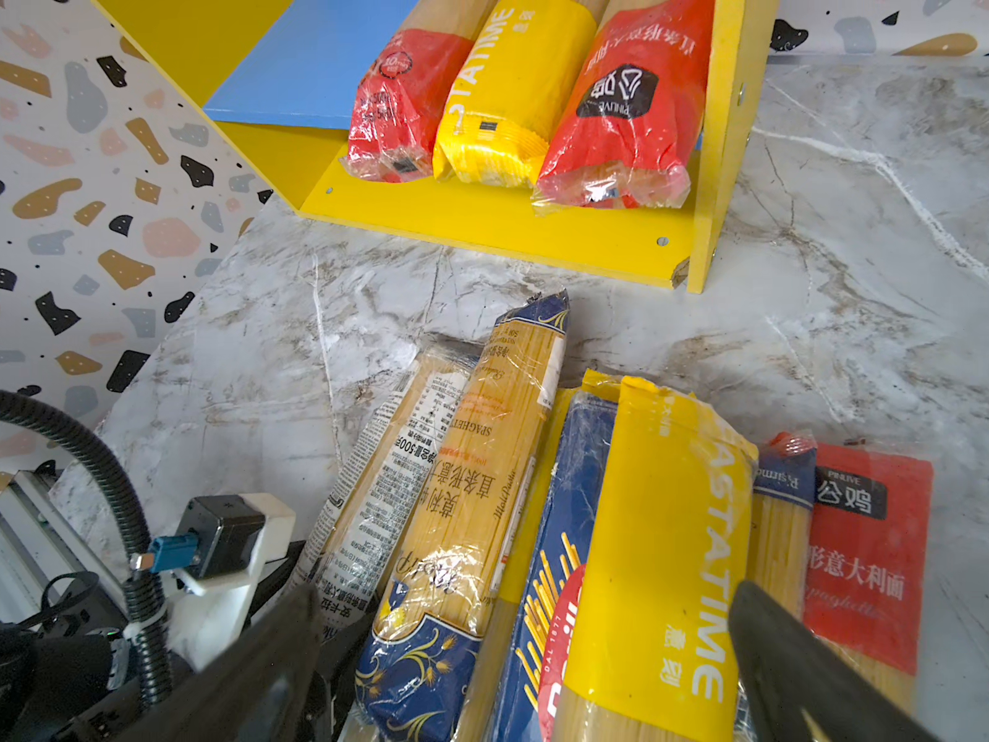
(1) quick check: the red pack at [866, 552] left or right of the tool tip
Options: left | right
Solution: right
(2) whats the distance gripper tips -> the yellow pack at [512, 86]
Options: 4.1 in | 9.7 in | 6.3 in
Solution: 9.7 in
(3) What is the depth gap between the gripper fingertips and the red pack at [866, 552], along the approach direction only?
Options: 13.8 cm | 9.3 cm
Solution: 9.3 cm
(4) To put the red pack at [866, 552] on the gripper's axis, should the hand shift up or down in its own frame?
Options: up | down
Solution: down
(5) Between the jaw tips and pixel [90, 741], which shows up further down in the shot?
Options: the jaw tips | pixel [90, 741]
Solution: pixel [90, 741]
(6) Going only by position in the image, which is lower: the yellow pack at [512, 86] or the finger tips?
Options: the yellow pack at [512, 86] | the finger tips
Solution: the finger tips
